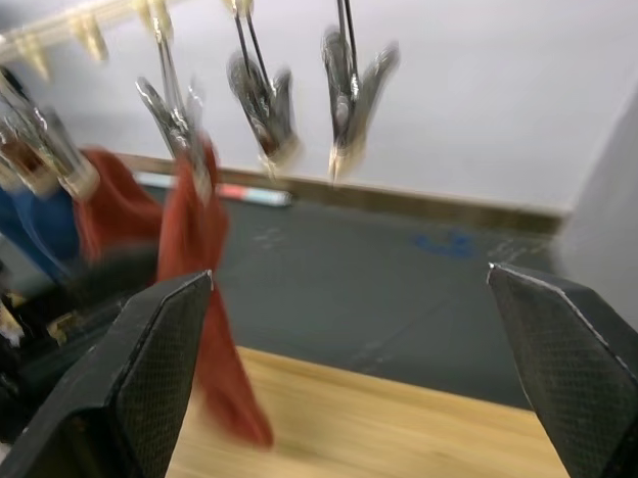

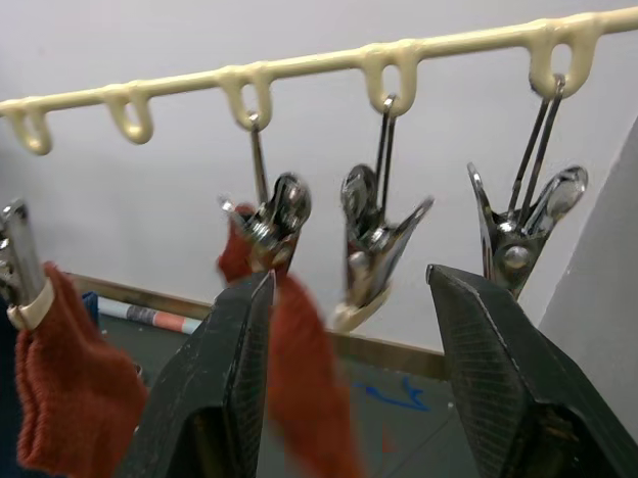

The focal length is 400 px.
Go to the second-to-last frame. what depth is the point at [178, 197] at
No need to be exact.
182mm
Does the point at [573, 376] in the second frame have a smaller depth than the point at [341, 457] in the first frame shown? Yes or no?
Yes
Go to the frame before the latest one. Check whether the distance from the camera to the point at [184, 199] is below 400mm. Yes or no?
Yes
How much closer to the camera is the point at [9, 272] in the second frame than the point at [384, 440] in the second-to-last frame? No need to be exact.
119mm
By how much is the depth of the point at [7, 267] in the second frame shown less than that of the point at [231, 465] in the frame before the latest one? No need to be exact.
129mm
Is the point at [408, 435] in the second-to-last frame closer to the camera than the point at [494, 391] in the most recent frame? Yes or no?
No
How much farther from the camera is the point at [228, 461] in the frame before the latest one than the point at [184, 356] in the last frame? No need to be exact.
229mm
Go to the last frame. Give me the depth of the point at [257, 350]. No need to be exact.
77mm
